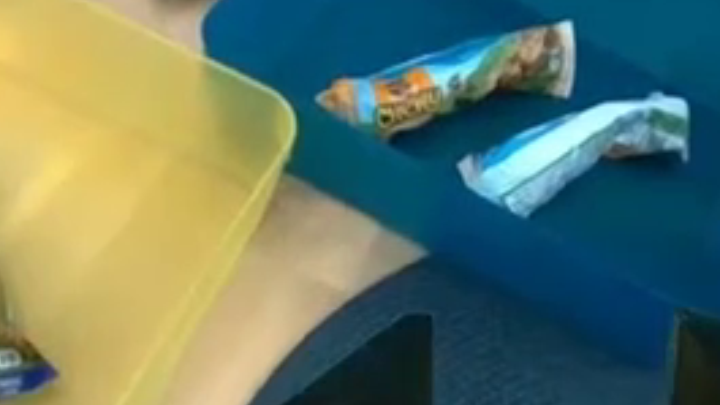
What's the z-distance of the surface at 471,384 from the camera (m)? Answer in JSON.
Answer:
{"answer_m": 0.374}
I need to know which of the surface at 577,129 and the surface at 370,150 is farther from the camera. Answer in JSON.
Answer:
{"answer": "surface at 577,129"}
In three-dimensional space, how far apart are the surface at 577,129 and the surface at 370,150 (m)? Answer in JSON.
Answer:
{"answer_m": 0.116}
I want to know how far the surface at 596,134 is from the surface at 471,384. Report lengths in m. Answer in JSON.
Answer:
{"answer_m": 0.134}
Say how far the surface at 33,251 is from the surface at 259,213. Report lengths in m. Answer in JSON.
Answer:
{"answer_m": 0.093}
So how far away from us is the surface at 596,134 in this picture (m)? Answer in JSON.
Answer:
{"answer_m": 0.413}
